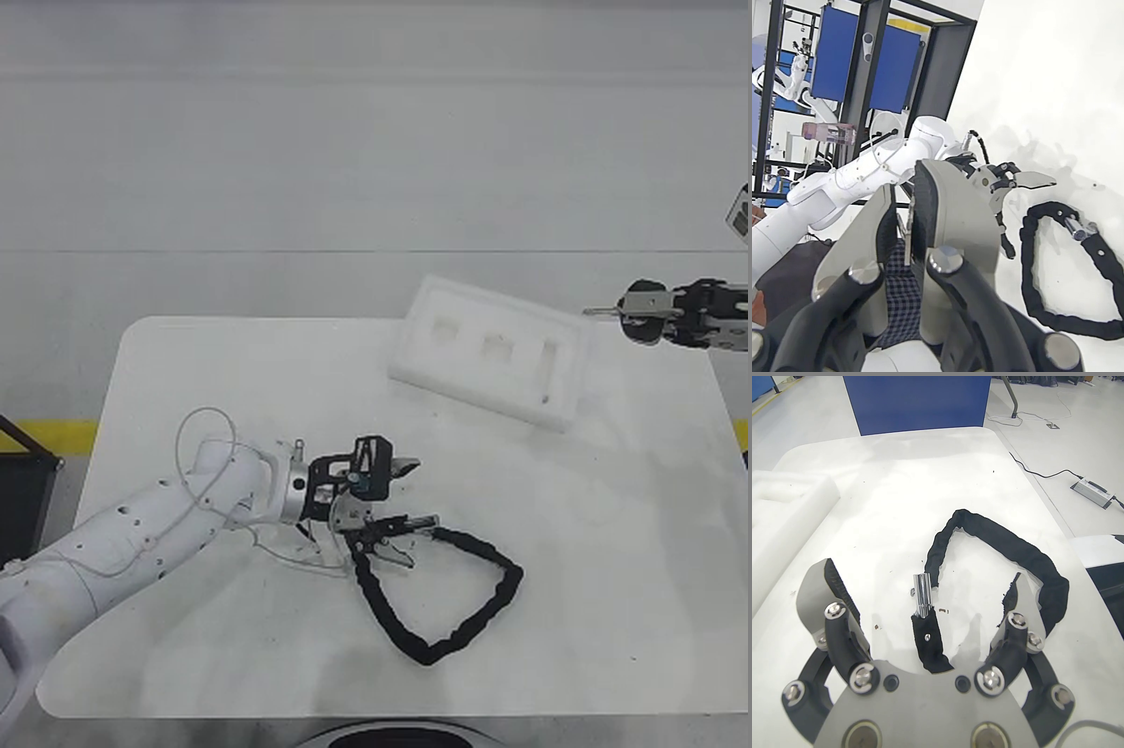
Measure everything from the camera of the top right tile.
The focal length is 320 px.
Compare the depth of point (805,203) and point (1097,118); which is closer to the camera? Reply in plain English.
When point (805,203) and point (1097,118) are compared by distance to the camera, the closer is point (1097,118).
Quick one: depth of point (852,17) in cm? Reply in plain English.
Along the camera's viewing axis, point (852,17) is 201.5 centimeters out.
Between point (1028,121) and point (1060,311), which is at greater depth? Reply in plain English.
Seen from the camera, of point (1028,121) and point (1060,311) the further one is point (1028,121).
From the camera's viewpoint, is point (1039,299) closer in than point (752,22)? (yes/no)
Yes.
Please estimate how far point (1039,299) lies from point (805,203). Report lengths in cm. Reply in plain English.
Taking depth into account, point (1039,299) and point (805,203) are 46.7 centimeters apart.
